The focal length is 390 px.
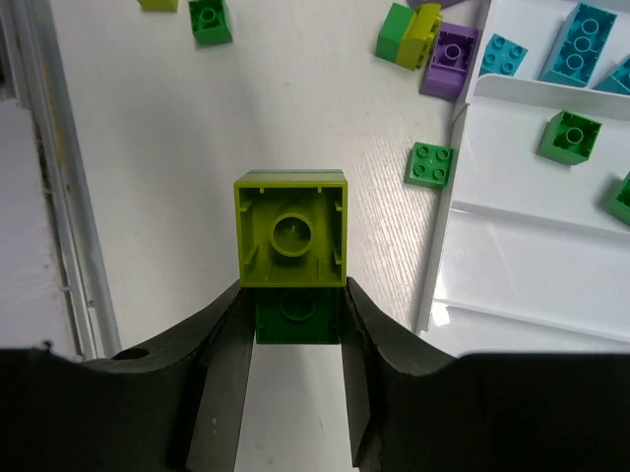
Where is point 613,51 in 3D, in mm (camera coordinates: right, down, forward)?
(257, -164, 328)

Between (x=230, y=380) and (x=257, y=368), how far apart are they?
0.242m

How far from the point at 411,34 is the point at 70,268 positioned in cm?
36.1

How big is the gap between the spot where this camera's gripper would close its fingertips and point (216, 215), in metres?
0.215

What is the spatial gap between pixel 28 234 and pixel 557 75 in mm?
482

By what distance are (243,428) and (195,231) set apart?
0.577 ft

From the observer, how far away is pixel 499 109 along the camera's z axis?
0.330 meters

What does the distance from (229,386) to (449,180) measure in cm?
26.4

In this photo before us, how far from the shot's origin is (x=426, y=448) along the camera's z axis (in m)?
0.047

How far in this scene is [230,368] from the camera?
0.102 m

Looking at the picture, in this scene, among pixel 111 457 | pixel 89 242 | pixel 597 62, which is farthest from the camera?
pixel 89 242

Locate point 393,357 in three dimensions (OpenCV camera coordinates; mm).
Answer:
(15, 22, 74)

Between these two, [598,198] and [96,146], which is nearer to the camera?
[598,198]

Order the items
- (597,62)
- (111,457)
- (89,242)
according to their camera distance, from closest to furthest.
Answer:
1. (111,457)
2. (597,62)
3. (89,242)

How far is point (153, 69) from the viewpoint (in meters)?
0.360

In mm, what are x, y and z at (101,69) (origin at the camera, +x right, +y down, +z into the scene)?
(-204, -165, 364)

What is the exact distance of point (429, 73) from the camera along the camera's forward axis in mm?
322

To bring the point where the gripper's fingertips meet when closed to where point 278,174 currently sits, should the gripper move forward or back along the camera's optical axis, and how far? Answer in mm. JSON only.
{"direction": "back", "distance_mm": 29}

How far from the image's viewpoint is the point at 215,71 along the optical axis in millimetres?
355

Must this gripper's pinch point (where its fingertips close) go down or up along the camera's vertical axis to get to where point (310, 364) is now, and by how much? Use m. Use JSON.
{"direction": "down", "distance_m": 0.088}

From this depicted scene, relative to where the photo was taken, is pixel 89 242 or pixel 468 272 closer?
pixel 468 272

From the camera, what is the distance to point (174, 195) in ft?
1.144

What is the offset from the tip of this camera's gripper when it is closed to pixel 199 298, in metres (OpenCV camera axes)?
(-0.096, 0.033, 0.190)

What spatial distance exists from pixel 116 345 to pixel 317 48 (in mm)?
324

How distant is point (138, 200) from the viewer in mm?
351

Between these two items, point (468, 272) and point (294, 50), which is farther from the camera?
point (294, 50)

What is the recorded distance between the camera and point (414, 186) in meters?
0.334
